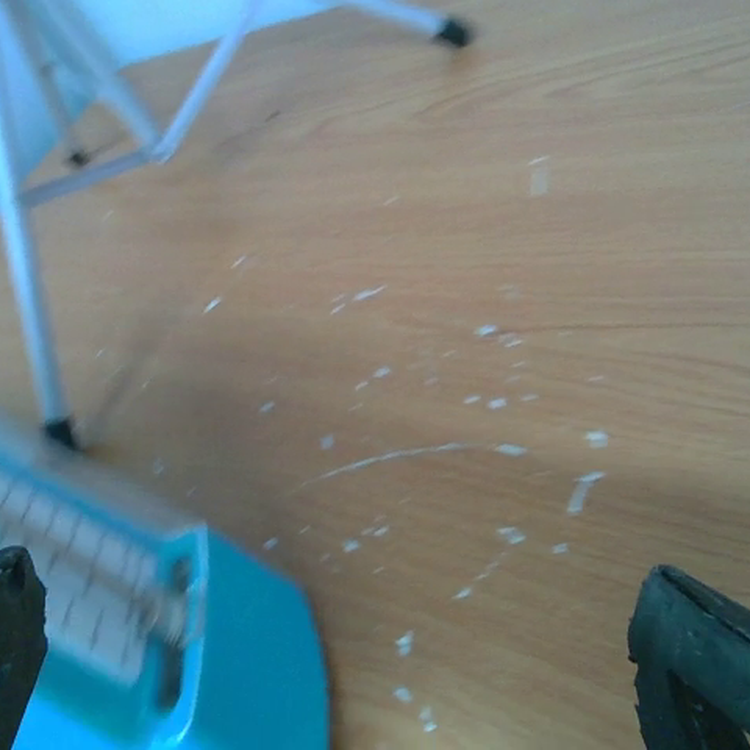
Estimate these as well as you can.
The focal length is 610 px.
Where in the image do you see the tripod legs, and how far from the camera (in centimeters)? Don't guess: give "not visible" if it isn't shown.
(21, 235), 35.5 centimetres
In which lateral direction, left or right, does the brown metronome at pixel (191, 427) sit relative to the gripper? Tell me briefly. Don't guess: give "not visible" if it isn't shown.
not visible
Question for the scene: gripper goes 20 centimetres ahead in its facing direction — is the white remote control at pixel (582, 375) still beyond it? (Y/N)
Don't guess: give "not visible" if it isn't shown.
not visible
